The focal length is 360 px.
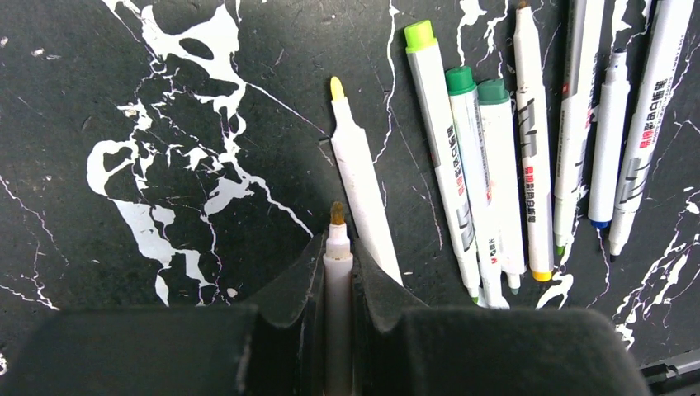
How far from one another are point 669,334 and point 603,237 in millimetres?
131

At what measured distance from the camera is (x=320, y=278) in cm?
10.7

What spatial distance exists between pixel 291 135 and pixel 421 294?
0.102 m

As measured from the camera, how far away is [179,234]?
13.3 centimetres

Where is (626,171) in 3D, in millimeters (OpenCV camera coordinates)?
(134, -14, 167)

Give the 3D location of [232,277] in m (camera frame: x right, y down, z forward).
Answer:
(-0.046, 0.031, 0.147)

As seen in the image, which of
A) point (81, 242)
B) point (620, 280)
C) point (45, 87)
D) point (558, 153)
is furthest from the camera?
point (620, 280)

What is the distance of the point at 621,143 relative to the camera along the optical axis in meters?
0.166

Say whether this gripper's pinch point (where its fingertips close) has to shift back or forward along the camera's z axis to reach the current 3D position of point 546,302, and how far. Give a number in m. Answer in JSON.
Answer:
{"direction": "forward", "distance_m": 0.053}

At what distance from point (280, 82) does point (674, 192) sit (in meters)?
0.214

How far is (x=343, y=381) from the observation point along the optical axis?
10.9 cm

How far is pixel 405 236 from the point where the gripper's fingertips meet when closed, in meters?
0.031

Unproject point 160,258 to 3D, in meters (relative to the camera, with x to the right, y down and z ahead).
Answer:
(-0.070, 0.022, 0.136)

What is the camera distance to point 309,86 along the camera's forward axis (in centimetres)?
12.2

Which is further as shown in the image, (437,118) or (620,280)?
(620,280)

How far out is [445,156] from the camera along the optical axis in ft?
0.444

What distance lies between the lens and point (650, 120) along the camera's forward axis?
15.3cm

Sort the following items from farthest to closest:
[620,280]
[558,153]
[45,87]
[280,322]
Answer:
[620,280], [558,153], [45,87], [280,322]

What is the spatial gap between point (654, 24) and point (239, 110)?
0.543 feet

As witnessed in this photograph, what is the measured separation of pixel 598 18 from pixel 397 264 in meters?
0.121

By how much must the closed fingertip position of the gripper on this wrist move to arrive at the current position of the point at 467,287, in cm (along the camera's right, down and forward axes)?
(6.3, 2.4, 2.7)

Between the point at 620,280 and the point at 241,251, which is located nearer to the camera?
the point at 241,251

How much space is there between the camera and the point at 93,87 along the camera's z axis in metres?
0.108

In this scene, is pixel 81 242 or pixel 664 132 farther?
pixel 664 132

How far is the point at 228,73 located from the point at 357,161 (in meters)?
0.053

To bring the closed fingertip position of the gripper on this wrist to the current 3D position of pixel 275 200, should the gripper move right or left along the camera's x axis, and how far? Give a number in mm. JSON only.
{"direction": "left", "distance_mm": 24}

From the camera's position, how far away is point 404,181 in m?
0.147
